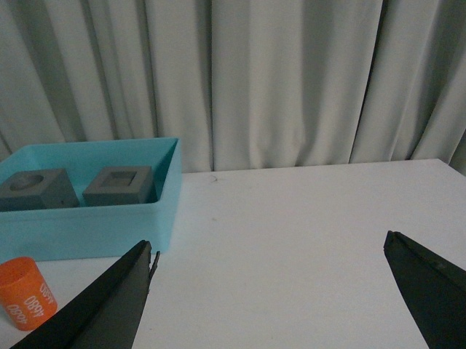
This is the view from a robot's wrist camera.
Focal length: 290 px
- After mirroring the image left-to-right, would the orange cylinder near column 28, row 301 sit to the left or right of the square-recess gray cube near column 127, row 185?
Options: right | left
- right
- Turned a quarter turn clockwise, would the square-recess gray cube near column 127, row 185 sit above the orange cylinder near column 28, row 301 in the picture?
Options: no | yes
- no
